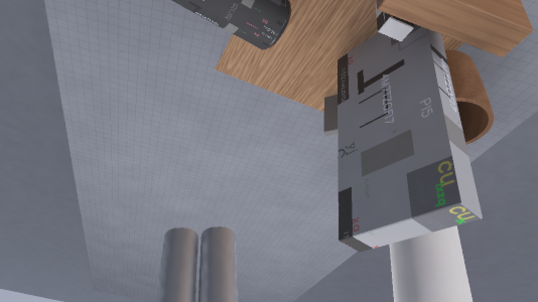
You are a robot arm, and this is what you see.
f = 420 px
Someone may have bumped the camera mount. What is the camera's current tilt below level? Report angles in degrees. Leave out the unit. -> 36
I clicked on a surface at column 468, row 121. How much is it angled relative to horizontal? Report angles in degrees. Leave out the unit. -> 88
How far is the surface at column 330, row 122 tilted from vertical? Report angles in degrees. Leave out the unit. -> 0
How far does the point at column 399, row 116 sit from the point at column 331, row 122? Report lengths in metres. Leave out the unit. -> 0.14
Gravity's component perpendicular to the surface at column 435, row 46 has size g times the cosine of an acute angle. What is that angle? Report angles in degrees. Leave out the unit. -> 90
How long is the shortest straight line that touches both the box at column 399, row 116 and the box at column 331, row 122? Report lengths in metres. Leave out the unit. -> 0.04
